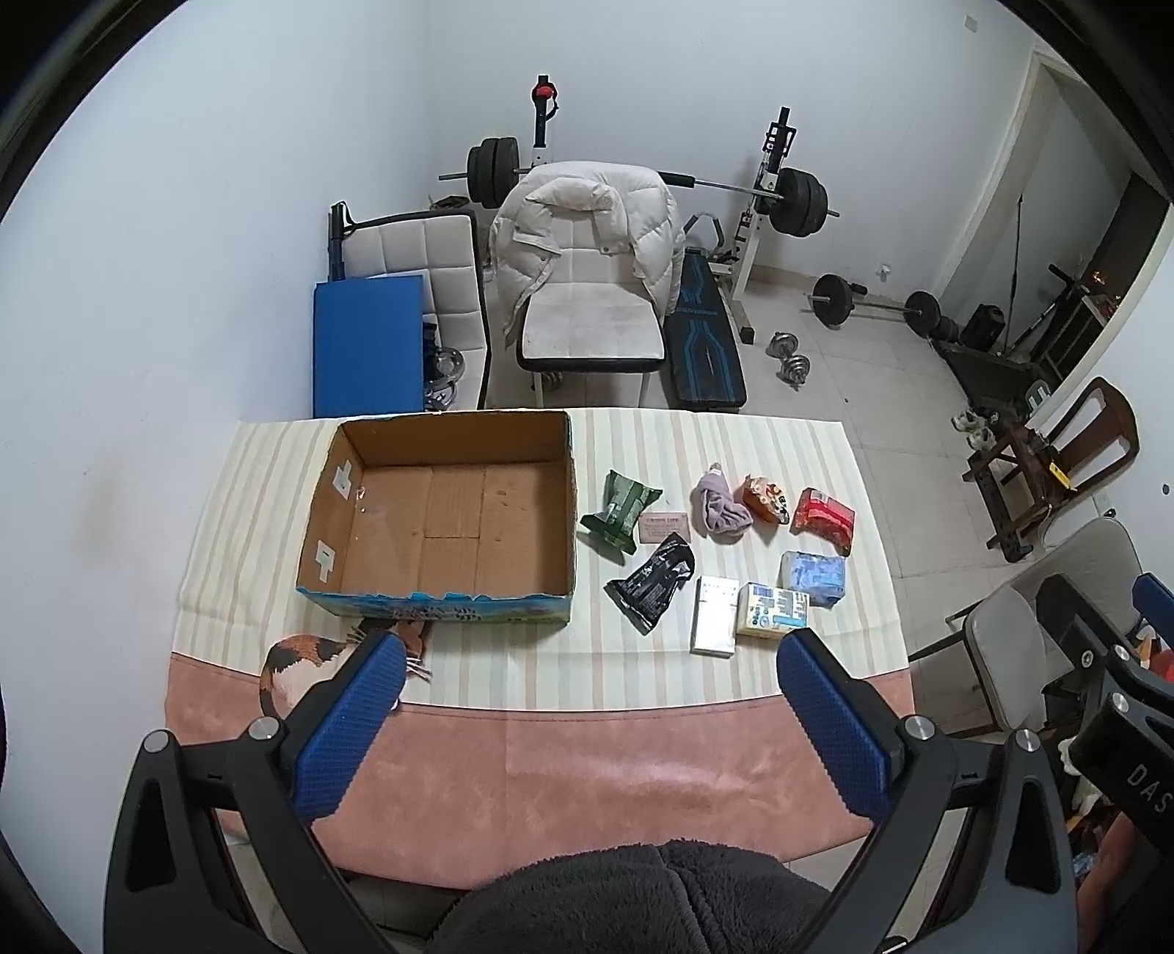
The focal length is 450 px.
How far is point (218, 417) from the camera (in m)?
0.618
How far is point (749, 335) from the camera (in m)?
1.908
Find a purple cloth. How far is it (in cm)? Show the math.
Pixel: (719, 507)
Opposite edges: (701, 477), (737, 536)
Size in the image = √((737 − 701)² + (536 − 477)²) = 69 px
Physical size ≈ 9.9 cm
Depth = focal length × physical size ÷ size in the image = 450 × 9.9 ÷ 69 = 64.6 cm
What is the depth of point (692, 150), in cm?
157.3
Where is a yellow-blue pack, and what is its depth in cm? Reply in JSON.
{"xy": [773, 608], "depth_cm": 54.1}
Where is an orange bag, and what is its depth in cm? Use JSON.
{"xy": [767, 497], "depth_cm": 61.8}
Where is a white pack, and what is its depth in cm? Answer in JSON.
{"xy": [713, 615], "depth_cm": 56.5}
